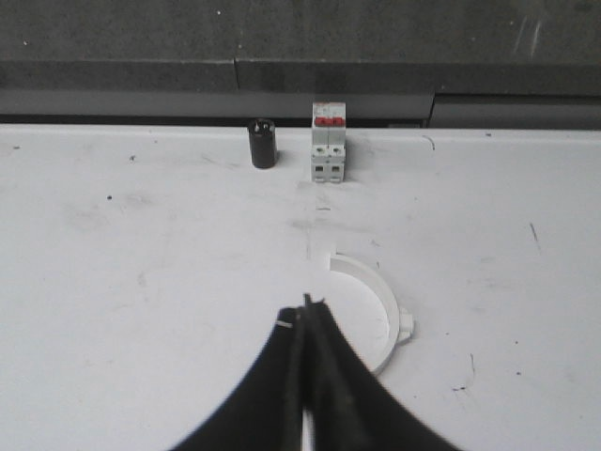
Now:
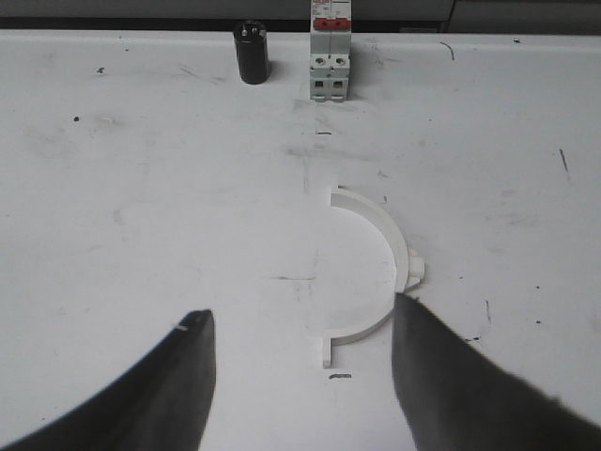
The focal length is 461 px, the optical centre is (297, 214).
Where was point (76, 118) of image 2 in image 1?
[109, 197]
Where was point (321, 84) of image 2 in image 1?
[321, 168]
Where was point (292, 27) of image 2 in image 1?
[296, 124]
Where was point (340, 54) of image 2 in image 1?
[336, 144]
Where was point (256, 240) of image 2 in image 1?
[264, 300]
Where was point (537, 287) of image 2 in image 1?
[516, 342]
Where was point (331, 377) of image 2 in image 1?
hidden
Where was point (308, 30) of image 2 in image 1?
[310, 126]
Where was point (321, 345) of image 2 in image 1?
hidden
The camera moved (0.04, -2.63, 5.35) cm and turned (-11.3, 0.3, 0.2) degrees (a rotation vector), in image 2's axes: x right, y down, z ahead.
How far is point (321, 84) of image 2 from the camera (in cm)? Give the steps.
Same point in image 1: (321, 168)
Lens distortion: small
Without the rotation = (321, 168) rotated by (11.3, -0.3, -0.2) degrees = (319, 73)
Disparity in y = 73 − 84 = -11 px
Pixels from centre = 73 − 214 = -141 px
Depth = (focal length × move down − pixels from centre × move ahead) ÷ disparity = (461 × (-2.63) − (-141) × 5.35) ÷ (-11) = (-1212.43 − (-754.35)) ÷ (-11) = -458.08 ÷ (-11) = 41.6 cm
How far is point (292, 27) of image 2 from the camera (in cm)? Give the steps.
Same point in image 1: (296, 124)
Lens distortion: small
Without the rotation = (296, 124) rotated by (11.3, -0.3, -0.2) degrees = (293, 24)
Disparity in y = 24 − 27 = -3 px, too small to triangulate
Depth by eye ≈ 50.5 cm
